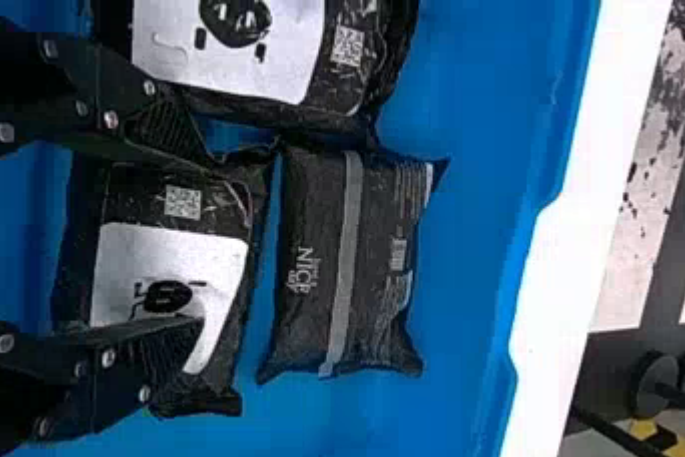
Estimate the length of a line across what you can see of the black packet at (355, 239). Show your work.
Real span: about 10.8 cm
Edge pixels: (340, 374), (365, 153)
Apparent span = sqrt((365 - 340)^2 + (374 - 153)^2) = 222 px
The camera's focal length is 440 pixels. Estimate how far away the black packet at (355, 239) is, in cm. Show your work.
Depth = focal length * real span / apparent span = 440 * 10.8 / 222 = 21.4 cm
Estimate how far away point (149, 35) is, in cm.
14.4
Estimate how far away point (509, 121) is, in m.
0.202
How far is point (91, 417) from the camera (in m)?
0.112
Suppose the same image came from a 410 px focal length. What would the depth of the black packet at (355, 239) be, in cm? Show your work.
Depth = focal length * real span / apparent span = 410 * 10.8 / 222 = 19.9 cm
